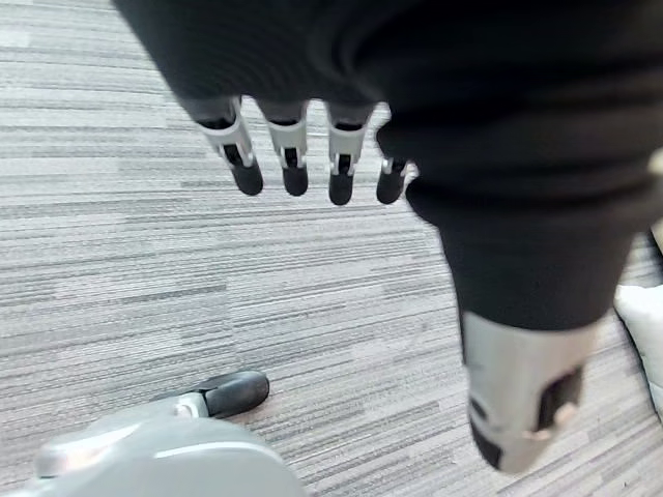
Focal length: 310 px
<question>Find the distance between the surface at [426, 332] and the camera. No need to be exact.</question>
<answer>26 inches</answer>
<question>Estimate the camera's range to the surface at [168, 285]. No need to be exact.</question>
<answer>21 inches</answer>
<question>Report the point-to-point distance between the surface at [119, 237] and the surface at [426, 332]. No need to be exact.</question>
<answer>24 inches</answer>
<question>Which object has the greater depth, the surface at [119, 237] or the surface at [96, 479]?</question>
<answer>the surface at [119, 237]</answer>
<question>Tell me if the surface at [352, 390] is beyond 17 inches from the camera. (Y/N)</question>
<answer>Y</answer>
<question>I need to know which is nearer the camera, the surface at [110, 327] or the surface at [380, 377].</question>
<answer>the surface at [110, 327]</answer>
<question>Measure the straight-line distance from the surface at [380, 377] to the surface at [168, 285]. No need to be exact.</question>
<answer>17 inches</answer>
<question>Distance from the surface at [96, 479] to the surface at [110, 327]? No need to be exact.</question>
<answer>17 inches</answer>
